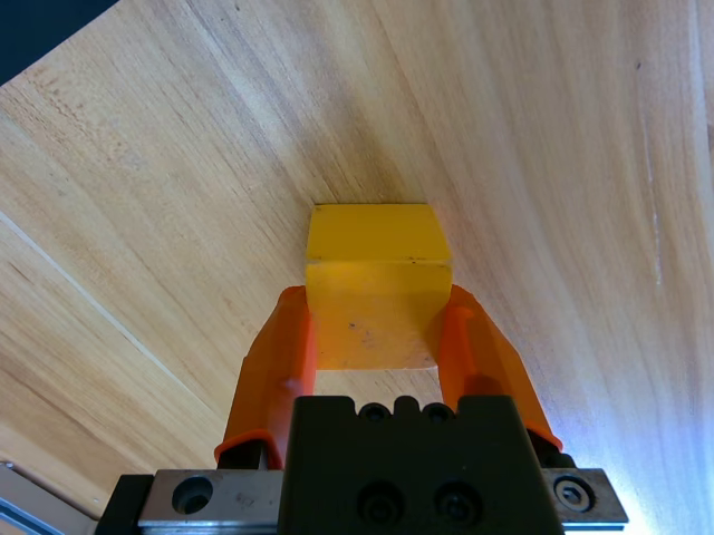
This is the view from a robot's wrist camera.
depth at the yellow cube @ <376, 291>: 12 cm.
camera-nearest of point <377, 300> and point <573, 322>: Point <377, 300>.
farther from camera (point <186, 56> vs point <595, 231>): Point <595, 231>.
